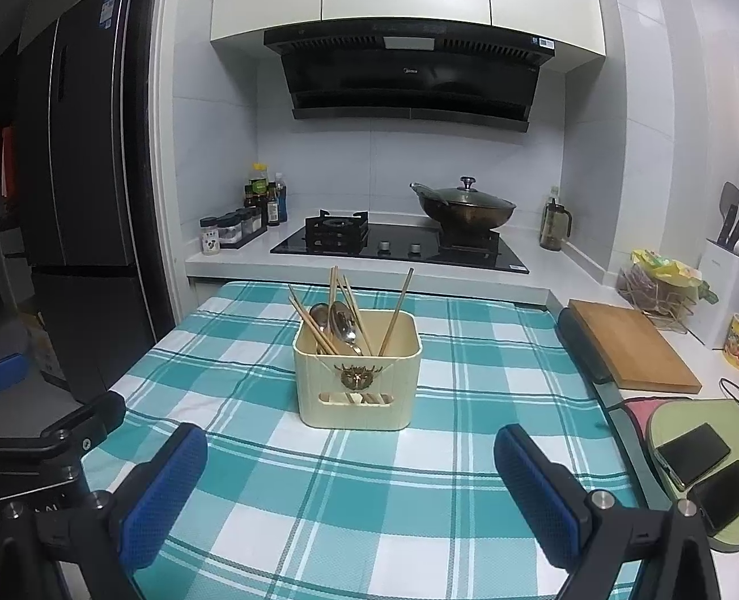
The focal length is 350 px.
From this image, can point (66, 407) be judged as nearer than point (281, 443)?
No

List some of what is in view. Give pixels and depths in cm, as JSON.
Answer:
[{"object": "teal checked tablecloth", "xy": [355, 508], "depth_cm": 34.5}, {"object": "wooden cutting board", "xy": [630, 347], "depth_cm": 52.5}, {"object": "cream utensil holder", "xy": [358, 379], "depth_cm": 42.3}]

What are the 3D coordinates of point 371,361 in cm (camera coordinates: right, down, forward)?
(0.3, 7.4, 41.4)

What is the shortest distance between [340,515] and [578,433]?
0.376m

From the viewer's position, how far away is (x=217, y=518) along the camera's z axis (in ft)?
1.020

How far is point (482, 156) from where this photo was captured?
49.17 inches

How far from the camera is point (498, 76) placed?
37.61 inches

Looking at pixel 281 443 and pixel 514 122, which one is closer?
pixel 281 443

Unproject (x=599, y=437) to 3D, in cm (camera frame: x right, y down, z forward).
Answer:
(36.8, 20.8, 43.1)

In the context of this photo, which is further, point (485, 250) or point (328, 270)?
point (485, 250)

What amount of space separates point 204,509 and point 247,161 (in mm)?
1290

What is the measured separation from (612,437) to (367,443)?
39.6cm

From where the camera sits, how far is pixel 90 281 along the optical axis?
96.3 centimetres

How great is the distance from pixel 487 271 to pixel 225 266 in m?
0.734

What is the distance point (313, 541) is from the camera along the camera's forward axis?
0.301m

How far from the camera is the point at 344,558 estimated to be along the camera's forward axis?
28.5 cm

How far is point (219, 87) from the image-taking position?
0.968 m

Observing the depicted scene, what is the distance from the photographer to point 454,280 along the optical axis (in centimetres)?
85.7
